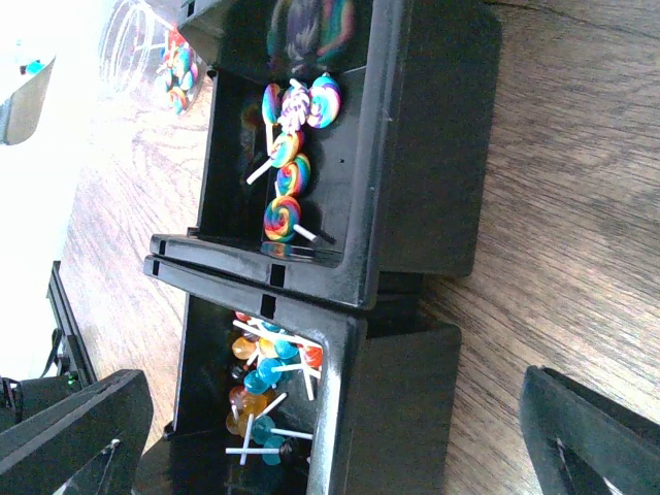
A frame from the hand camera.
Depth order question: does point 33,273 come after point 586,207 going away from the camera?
yes

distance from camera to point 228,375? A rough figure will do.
26 centimetres

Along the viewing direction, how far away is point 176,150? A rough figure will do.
37 centimetres

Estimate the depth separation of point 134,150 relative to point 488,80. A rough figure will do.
30 centimetres

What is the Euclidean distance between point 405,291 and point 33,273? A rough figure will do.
78 centimetres

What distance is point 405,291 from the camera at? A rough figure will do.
16 centimetres

